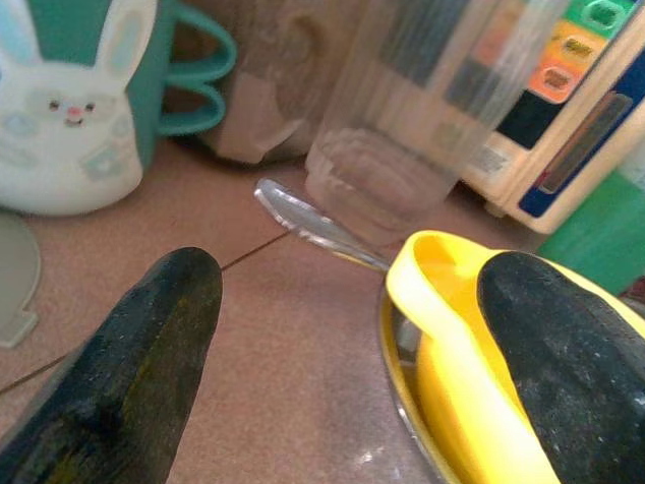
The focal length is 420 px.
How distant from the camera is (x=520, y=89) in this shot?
8.26 inches

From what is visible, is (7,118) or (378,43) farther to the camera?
(378,43)

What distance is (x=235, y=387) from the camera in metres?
0.144

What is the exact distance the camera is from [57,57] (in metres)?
0.118

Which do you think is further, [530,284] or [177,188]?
[177,188]

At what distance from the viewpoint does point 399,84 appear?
0.665 feet

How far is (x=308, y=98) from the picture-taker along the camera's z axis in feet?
0.718

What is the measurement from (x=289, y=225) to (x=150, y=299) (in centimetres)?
15.9

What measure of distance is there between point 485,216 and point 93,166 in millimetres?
274

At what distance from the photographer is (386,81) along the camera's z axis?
8.03 inches

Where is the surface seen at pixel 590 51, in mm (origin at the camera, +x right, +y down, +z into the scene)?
(159, -114, 238)

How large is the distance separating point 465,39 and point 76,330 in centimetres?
20.0

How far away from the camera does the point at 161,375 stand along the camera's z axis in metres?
0.066

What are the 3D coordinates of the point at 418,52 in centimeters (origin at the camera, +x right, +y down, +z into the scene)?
(4.6, -9.1, 19.2)

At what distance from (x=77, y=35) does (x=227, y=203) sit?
0.373 ft

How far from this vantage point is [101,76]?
0.128m

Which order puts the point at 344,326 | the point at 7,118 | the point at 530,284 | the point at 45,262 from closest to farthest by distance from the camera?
1. the point at 530,284
2. the point at 7,118
3. the point at 45,262
4. the point at 344,326

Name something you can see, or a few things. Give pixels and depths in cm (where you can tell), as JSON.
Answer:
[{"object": "clear jar", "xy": [391, 161]}, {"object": "spoon handle", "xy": [304, 222], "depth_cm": 23.6}]
